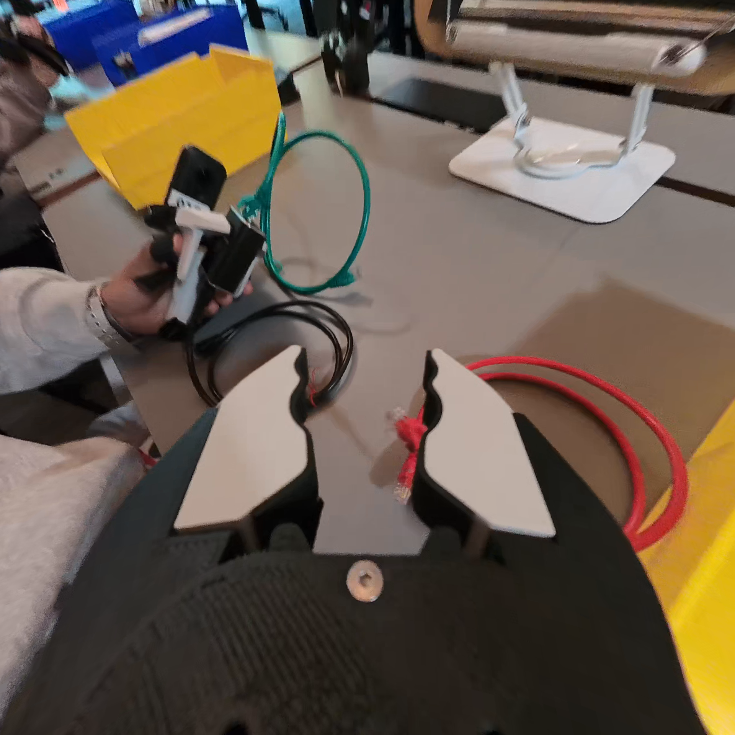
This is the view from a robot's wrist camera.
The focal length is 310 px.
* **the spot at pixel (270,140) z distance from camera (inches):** 20.9
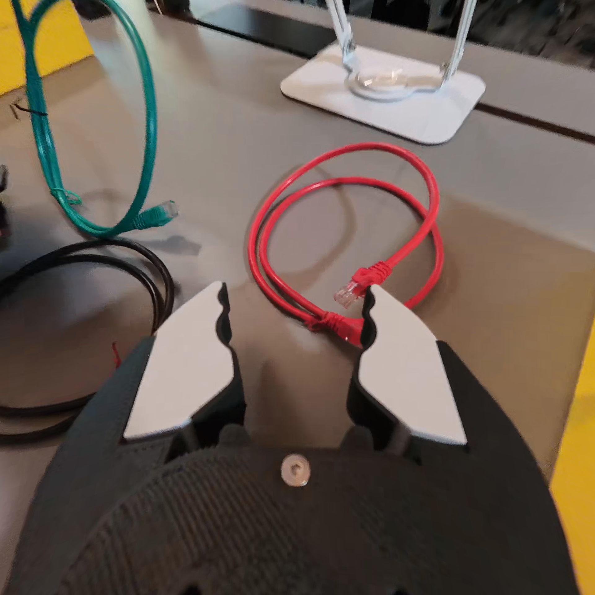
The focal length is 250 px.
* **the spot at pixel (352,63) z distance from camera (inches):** 13.4
